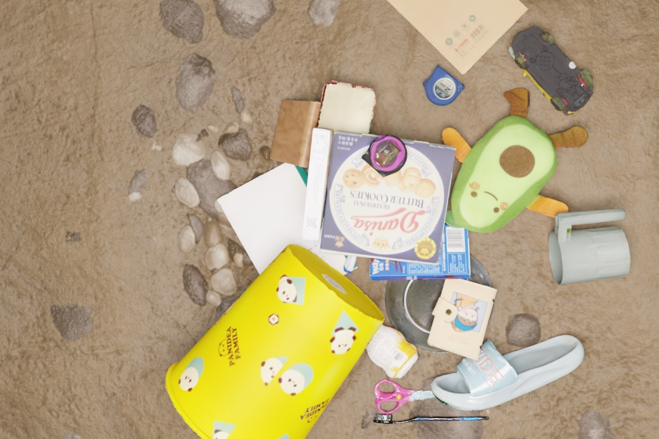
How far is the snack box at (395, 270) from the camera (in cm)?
98.8
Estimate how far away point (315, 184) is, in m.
0.892
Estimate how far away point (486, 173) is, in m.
0.917
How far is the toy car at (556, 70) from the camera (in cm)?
97.6
